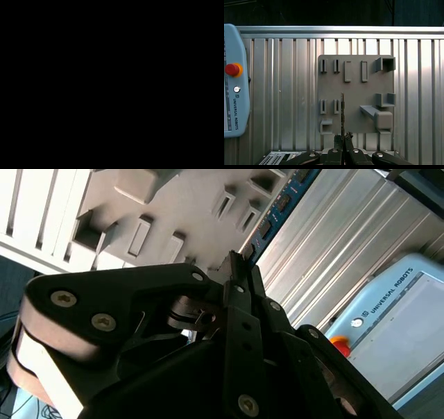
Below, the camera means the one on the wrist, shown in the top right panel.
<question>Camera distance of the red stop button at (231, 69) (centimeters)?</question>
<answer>I'd estimate 32.7 centimeters.</answer>
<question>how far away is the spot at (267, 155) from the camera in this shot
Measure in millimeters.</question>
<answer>About 343 millimeters from the camera.</answer>
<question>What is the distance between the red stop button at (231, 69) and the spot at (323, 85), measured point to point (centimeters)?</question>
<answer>Just about 22.9 centimeters.</answer>
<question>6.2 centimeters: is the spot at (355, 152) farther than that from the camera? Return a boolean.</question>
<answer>True</answer>
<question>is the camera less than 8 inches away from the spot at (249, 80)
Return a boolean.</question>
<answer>False</answer>
